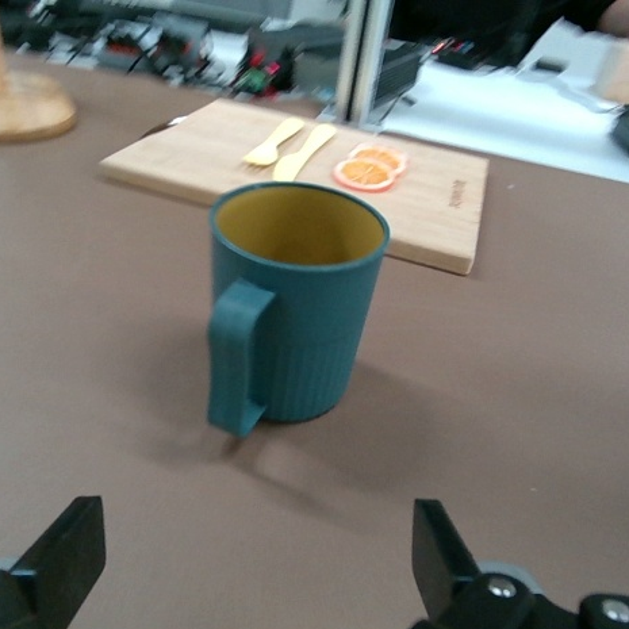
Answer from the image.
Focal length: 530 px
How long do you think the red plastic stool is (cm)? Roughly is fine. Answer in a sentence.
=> I can't find the red plastic stool in this picture.
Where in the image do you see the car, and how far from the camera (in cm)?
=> I can't see the car here.
